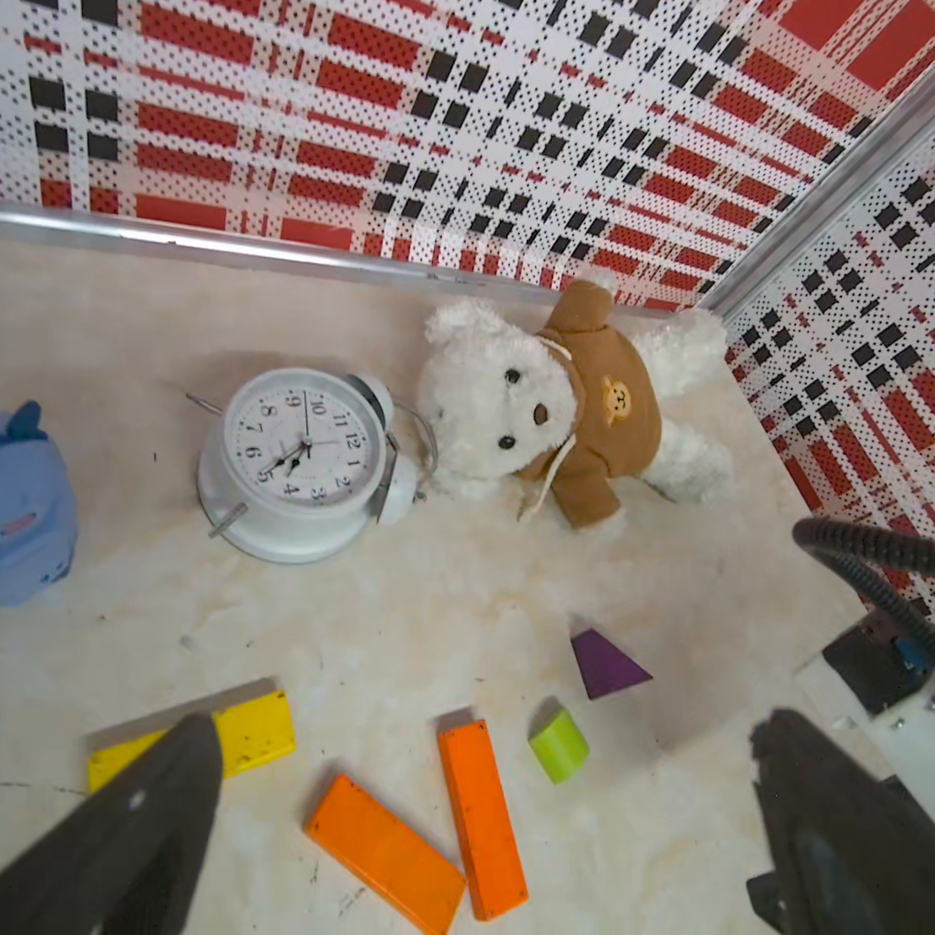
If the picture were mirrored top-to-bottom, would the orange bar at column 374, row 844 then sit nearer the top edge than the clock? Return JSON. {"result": "yes"}
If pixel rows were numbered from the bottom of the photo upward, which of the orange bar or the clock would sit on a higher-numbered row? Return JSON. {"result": "the clock"}
